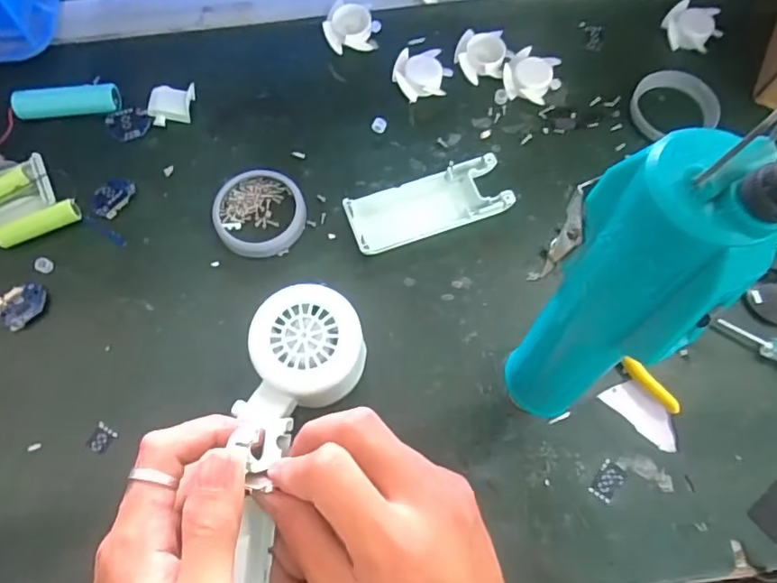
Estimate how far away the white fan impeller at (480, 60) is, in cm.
40.7
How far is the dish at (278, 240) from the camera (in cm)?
36.6
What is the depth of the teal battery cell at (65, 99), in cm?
38.5
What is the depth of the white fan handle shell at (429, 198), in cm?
37.0
